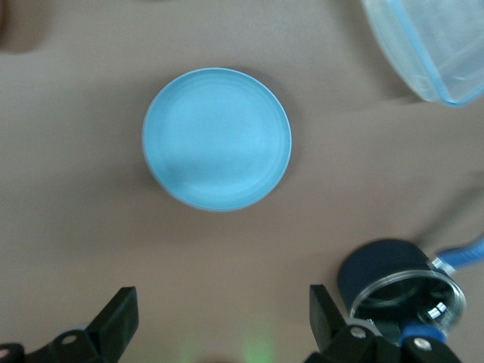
Please report the distance between the lens and the light blue plate. [centimetres] Tell me briefly. Answer: Roughly 41.6 cm from the viewpoint.
Could you tell me the width of the light blue plate? [centimetres] Tell me briefly. Answer: It's about 20.7 cm across.
